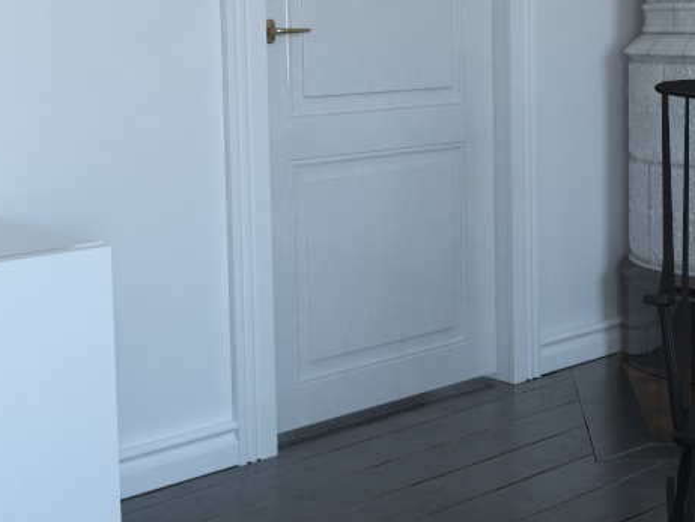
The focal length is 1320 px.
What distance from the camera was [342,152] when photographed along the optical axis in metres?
3.73

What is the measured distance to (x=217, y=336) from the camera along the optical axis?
11.4 feet

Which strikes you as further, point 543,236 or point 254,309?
point 543,236

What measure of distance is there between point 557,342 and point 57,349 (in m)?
2.15

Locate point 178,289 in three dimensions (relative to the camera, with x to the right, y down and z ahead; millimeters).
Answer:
(-422, 68, 3381)

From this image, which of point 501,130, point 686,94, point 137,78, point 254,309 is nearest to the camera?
point 686,94

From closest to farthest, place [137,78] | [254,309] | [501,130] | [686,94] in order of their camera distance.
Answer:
[686,94] < [137,78] < [254,309] < [501,130]

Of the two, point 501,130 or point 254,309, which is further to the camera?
point 501,130

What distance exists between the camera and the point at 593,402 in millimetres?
3981

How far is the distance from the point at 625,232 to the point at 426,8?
1.17 metres

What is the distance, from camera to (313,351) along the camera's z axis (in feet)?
12.3

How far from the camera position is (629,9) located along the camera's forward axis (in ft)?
14.4

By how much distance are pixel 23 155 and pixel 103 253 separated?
0.59 m

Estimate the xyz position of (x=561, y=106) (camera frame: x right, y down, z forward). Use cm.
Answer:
(69, -50, 423)

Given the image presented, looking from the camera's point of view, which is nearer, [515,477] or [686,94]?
[686,94]

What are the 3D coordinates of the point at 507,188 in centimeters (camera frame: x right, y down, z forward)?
(50, -22, 410)

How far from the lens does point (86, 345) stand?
8.52 feet

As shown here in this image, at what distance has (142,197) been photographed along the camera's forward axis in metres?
3.28

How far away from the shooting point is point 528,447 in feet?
11.8

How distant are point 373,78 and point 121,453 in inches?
49.1

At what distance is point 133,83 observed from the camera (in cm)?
322

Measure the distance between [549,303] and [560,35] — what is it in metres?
0.87

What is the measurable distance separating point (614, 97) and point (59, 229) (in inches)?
80.9
